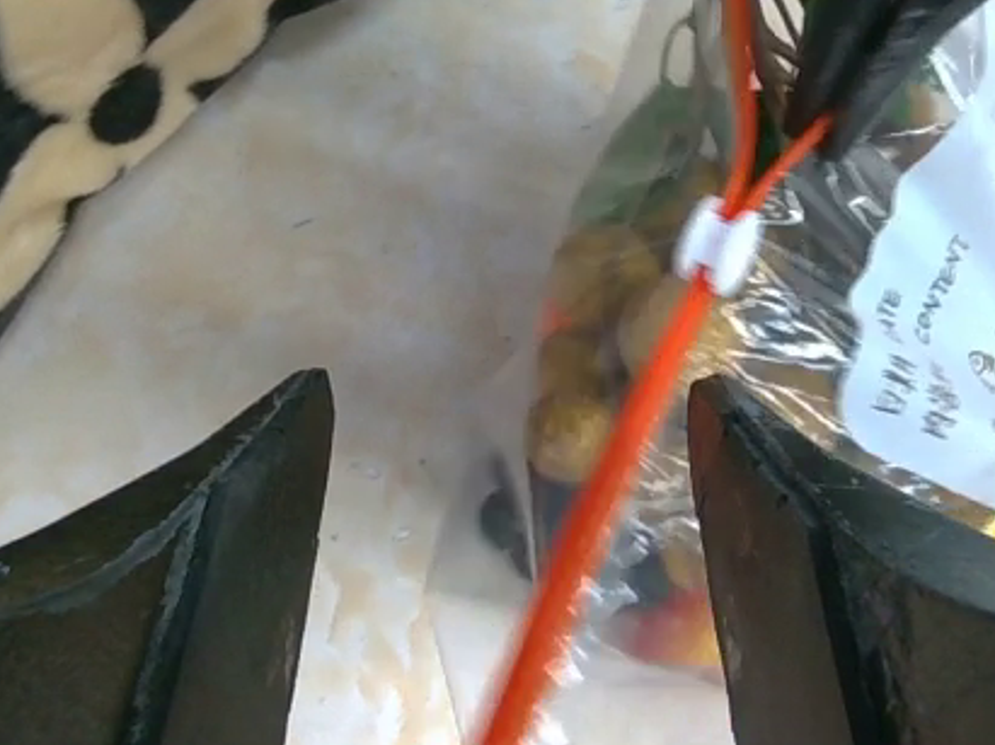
**Question:** How much do the fingers need to go left or right to get in line with the white label near [959, 296]?
**Answer:** Estimate: 90 mm to the right.

**Question:** how much further does the gripper need to advance to be level with the white label near [959, 296]
**Answer:** Looks like 38 mm.

